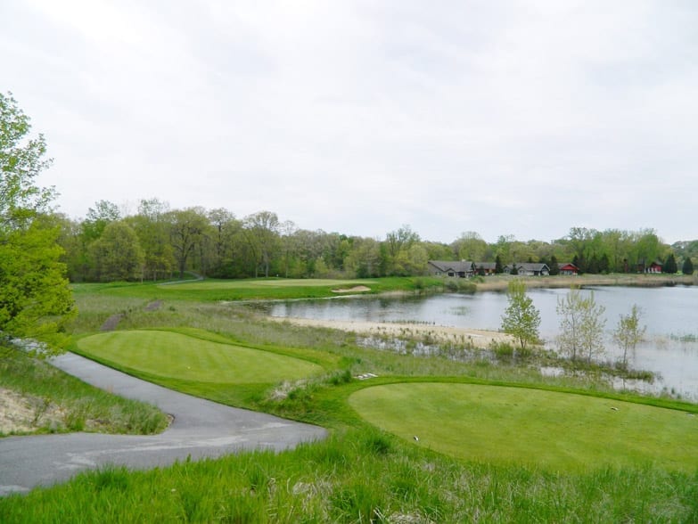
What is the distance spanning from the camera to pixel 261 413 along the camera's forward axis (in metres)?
11.2

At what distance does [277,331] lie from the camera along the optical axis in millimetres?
29797

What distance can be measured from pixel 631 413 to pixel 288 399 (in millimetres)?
8680

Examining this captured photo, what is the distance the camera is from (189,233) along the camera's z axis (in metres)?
76.8

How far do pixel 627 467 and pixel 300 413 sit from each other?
7314 millimetres

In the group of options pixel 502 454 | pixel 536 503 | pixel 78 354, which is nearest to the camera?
pixel 536 503

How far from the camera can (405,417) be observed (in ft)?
31.8

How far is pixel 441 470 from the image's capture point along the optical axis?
18.5ft

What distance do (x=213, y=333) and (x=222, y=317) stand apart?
13942mm

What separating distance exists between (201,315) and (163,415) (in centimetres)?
2566

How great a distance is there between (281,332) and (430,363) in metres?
12.5

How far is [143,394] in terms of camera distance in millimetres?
12633

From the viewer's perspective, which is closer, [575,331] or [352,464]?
[352,464]

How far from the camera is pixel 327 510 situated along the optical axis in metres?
3.42

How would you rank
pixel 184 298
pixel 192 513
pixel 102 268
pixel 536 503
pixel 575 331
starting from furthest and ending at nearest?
pixel 102 268, pixel 184 298, pixel 575 331, pixel 536 503, pixel 192 513

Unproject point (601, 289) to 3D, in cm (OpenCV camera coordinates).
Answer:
(4765, 514, 7812)

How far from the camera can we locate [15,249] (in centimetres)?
1162

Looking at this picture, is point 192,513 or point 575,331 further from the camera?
point 575,331

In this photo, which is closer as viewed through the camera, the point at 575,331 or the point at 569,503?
the point at 569,503

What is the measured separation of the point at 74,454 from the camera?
6590mm

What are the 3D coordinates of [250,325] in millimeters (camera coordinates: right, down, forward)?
(-7671, 4941, 32062)

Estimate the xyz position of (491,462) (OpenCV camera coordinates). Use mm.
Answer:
(2239, 3141, 6492)

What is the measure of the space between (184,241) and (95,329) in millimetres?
53199
